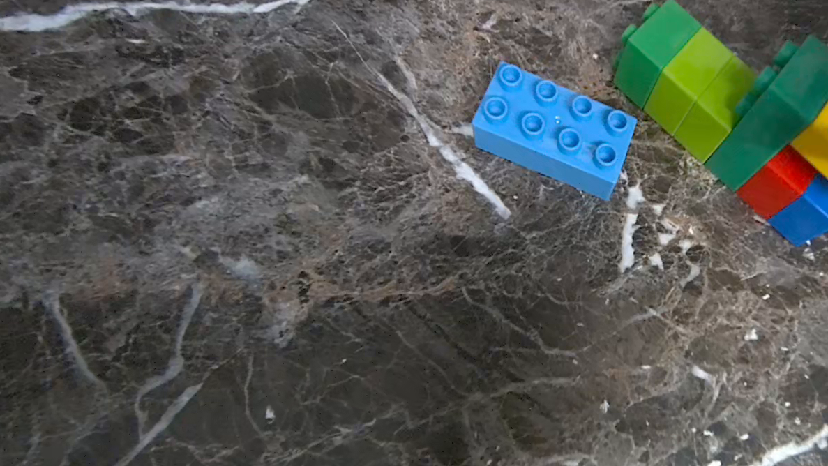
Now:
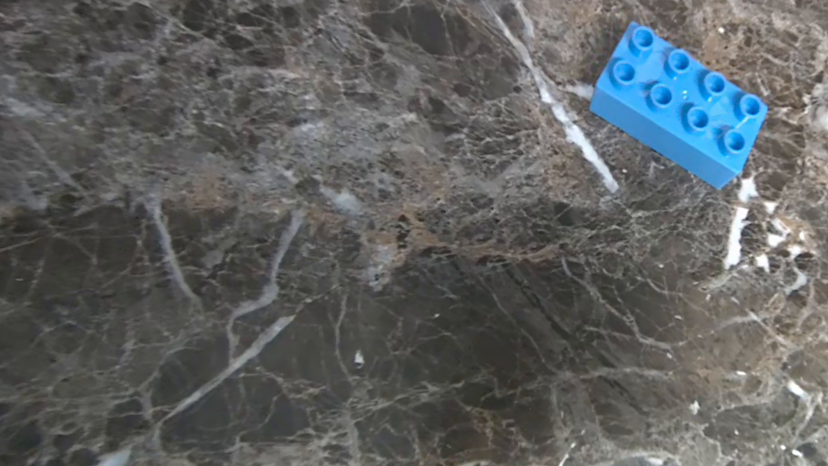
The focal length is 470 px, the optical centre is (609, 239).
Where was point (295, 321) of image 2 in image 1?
[203, 389]
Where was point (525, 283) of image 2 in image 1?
[428, 316]
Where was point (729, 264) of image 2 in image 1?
[624, 268]
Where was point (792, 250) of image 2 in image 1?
[683, 245]
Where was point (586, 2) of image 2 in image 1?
[464, 49]
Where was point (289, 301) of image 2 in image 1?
[196, 370]
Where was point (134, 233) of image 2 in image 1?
[34, 330]
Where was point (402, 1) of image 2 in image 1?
[286, 73]
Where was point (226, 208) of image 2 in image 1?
[126, 292]
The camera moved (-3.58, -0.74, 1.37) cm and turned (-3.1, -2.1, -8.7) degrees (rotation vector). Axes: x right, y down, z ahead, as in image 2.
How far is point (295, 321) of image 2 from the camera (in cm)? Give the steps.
Match in image 1: (203, 389)
Lens distortion: small, but non-square pixels can throw off triangulation
Estimated depth ≈ 15.8 cm
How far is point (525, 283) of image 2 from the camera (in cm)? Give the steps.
Match in image 1: (428, 316)
Lens distortion: small
With the camera's turn undone = (428, 316) rotated by (3.1, 2.1, 8.7) degrees = (441, 263)
Disparity in x = 441 − 525 = -84 px
Pixels from centre = 441 − 609 = -168 px
Depth = (focal length × move right − pixels from centre × move ahead) / disparity = (470 × (-3.58) − (-168) × 1.37) / (-84) = (-1682.6 − (-230.16)) / (-84) = -1452.44 / (-84) = 17.3 cm
